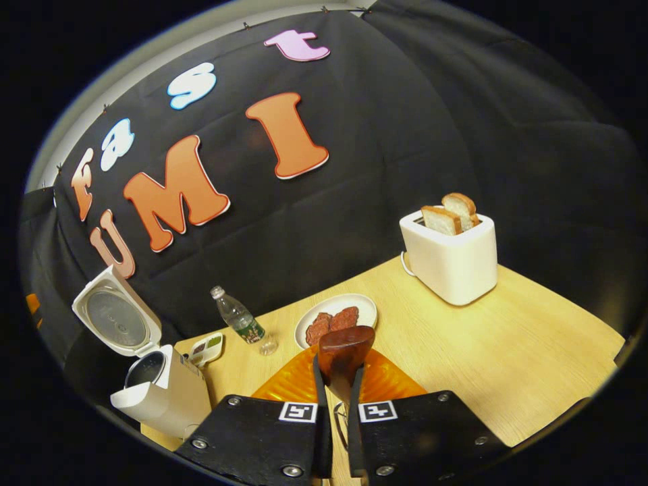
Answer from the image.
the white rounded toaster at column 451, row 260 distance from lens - 29.3 centimeters
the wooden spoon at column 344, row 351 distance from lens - 9.4 centimeters
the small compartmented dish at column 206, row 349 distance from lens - 55.1 centimeters
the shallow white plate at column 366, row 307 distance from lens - 46.1 centimeters
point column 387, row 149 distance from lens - 56.2 centimeters
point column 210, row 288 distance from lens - 66.6 centimeters
